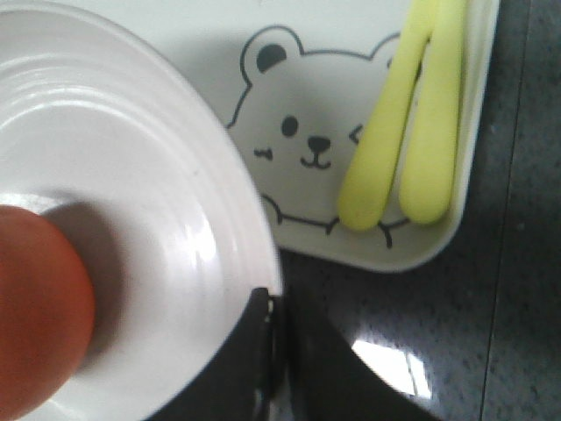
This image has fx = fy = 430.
the plate at <148, 211> camera distance: 148 millimetres
the point at <454, 224> depth estimate: 188 millimetres
spatial distance the point at <316, 184> to the orange at <39, 316>: 134 millimetres
range to the orange at <39, 316>: 129 millimetres
the point at <316, 184> camera distance: 219 millimetres
depth reading for the point at <93, 28>: 128 millimetres
lens-to-point at <359, 381> distance: 70 millimetres
